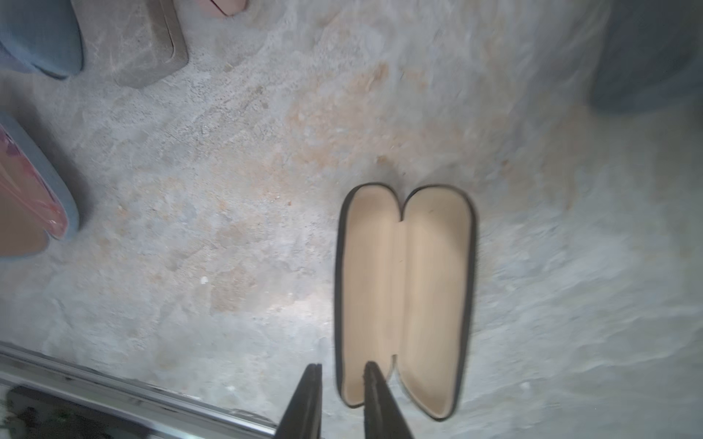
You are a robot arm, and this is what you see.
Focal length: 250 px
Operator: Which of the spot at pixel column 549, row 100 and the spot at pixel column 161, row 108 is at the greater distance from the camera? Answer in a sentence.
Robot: The spot at pixel column 161, row 108, it's more distant.
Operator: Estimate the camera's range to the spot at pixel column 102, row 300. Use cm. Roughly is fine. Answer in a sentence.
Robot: Its depth is about 28cm.
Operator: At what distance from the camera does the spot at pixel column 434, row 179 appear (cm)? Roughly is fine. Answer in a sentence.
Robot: The depth is 20cm.
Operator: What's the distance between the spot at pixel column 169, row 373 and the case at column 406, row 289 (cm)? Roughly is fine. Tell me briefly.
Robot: ~28cm
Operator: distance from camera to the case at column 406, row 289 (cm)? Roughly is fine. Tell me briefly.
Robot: 21cm, roughly.
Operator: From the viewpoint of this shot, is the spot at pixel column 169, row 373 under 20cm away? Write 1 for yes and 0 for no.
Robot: 0
